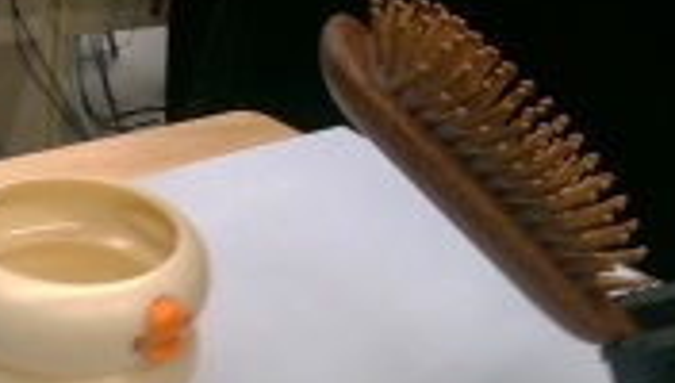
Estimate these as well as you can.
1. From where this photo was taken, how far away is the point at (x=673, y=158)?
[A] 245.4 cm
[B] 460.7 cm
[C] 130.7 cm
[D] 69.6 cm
[C]
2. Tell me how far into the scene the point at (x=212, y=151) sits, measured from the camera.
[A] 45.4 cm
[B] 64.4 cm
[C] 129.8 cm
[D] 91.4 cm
[B]
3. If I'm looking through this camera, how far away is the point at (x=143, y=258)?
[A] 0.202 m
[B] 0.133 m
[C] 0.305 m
[C]
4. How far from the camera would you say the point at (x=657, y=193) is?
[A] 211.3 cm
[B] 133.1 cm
[B]
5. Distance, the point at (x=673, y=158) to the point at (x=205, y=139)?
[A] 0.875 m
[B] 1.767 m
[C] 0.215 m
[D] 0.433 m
[A]
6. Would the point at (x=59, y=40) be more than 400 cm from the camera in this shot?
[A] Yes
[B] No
[B]
